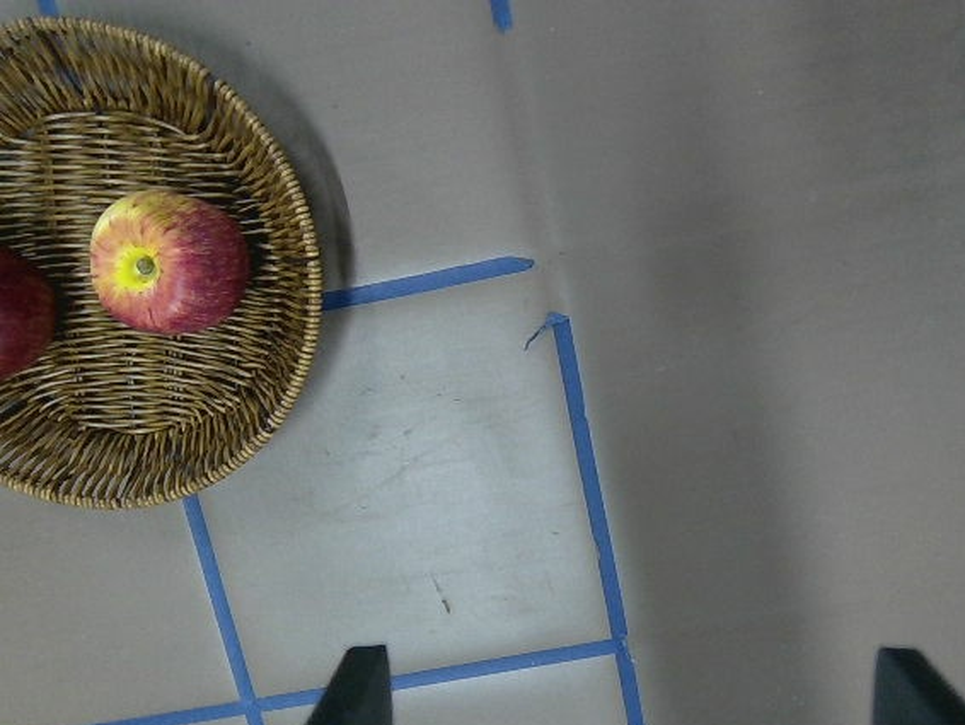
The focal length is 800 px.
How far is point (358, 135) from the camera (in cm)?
42.6
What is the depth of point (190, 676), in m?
0.497
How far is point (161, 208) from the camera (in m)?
0.379
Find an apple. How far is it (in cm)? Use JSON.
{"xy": [167, 251], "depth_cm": 37.6}
